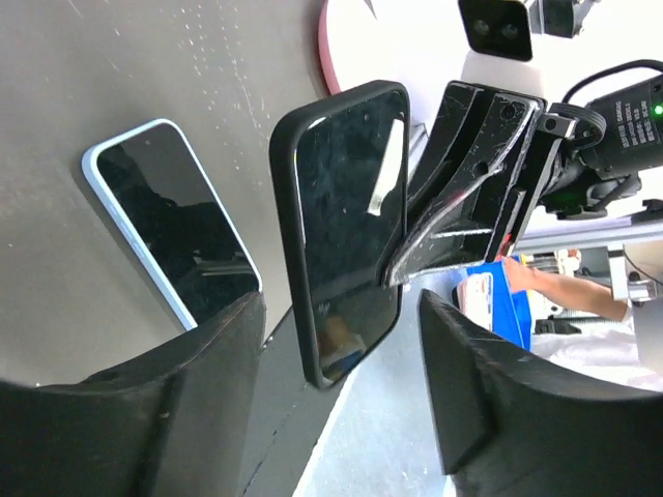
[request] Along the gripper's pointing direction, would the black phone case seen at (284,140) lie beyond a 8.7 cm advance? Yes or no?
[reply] No.
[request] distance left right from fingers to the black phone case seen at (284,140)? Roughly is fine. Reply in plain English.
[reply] Close to 2 cm to the left.
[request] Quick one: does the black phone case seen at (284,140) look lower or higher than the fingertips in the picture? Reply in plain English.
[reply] The black phone case seen at (284,140) is higher in the picture.
